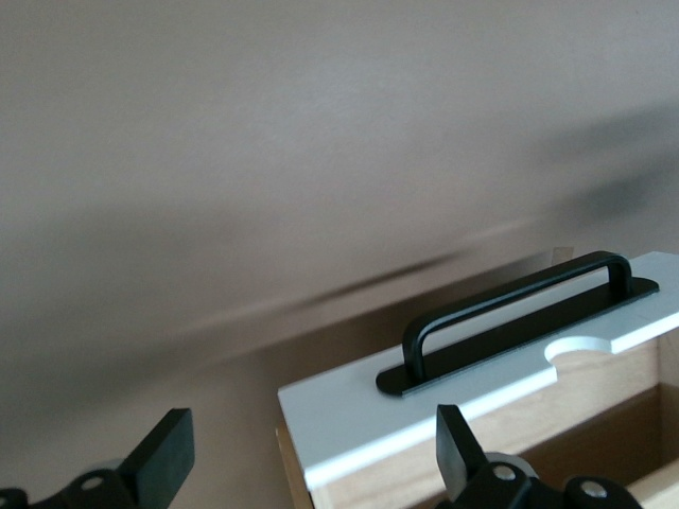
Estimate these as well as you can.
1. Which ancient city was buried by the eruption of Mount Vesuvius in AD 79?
Pompeii
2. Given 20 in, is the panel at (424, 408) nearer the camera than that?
yes
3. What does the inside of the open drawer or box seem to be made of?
Light-coloured wood
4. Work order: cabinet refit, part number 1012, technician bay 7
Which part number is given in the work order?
1012
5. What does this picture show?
It shows a robot gripper near an open wooden drawer or box that has a white front and a black handle, against a plain greyish-beige surface.
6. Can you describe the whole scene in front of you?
An open wooden drawer or box with a white front edge and a black handle sits at the lower right. Behind it is a plain, glossy greyish-beige surface with blurry reflections and shadows. My two dark gripper fingers reach in from the bottom of the view.
